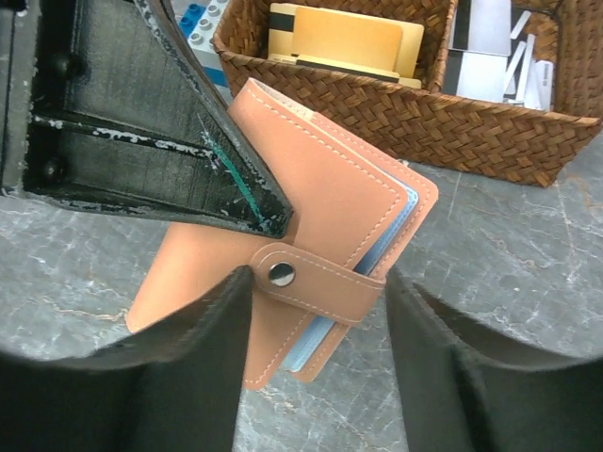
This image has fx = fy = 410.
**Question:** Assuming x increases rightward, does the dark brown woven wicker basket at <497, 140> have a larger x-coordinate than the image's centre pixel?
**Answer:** yes

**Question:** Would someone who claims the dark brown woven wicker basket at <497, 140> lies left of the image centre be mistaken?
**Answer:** yes

